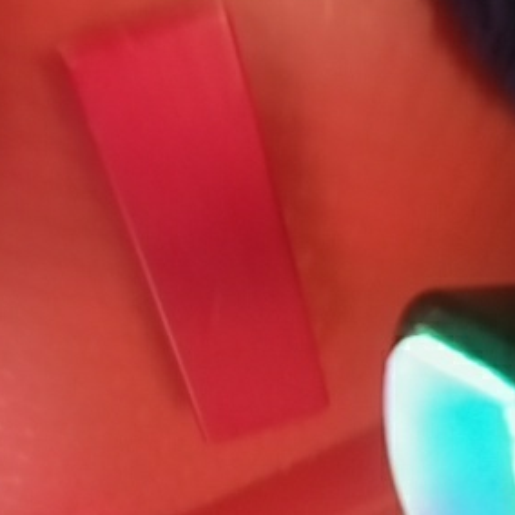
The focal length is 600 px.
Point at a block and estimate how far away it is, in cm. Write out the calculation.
Position in the image: (198, 214)
Edge pixels: (133, 245), (276, 199)
Apparent size = sqrt((276 - 133)^2 + (245 - 199)^2) = 150 px
True size ≈ 3.1 cm
Distance = focal length * true size / apparent size = 600 * 3.1 / 150 = 12.4 cm
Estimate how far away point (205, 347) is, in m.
0.133
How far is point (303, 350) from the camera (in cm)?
13.6
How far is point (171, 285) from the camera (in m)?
0.127
